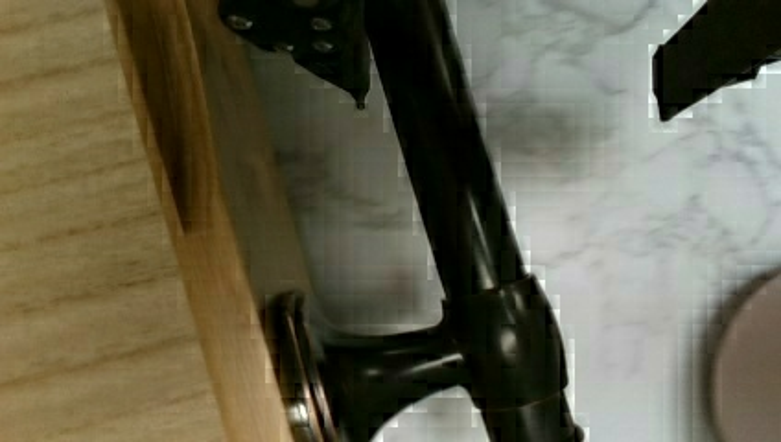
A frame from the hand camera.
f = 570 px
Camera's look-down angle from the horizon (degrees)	87
